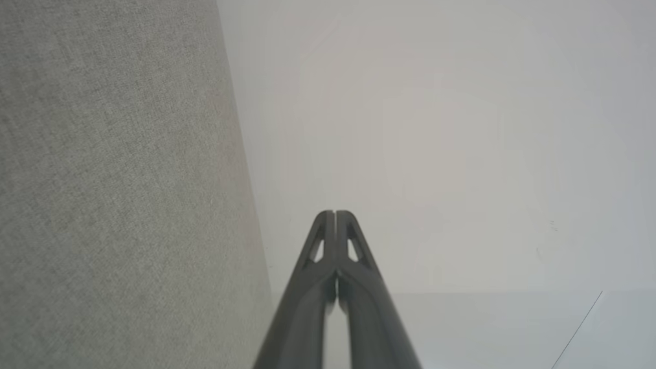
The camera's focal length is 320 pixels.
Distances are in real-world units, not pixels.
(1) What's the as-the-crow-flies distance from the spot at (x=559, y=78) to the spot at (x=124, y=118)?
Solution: around 53.7 cm
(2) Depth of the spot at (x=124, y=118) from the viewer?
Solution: around 18.1 cm
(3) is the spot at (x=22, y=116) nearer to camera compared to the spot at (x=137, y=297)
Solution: yes
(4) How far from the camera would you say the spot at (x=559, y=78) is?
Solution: around 43.9 cm
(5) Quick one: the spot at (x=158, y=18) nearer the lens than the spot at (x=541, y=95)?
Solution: yes
